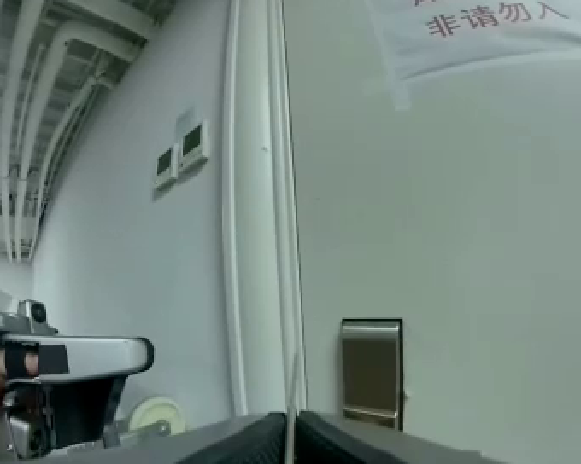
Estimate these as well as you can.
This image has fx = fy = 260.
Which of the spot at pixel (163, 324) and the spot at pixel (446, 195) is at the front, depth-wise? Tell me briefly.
The spot at pixel (446, 195), I think.
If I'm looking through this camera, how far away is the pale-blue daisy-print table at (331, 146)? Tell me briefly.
The camera can't see the pale-blue daisy-print table from here.
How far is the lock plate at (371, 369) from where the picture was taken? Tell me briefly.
0.246m.
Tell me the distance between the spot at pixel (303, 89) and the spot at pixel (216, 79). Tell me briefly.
Straight line: 0.245m.
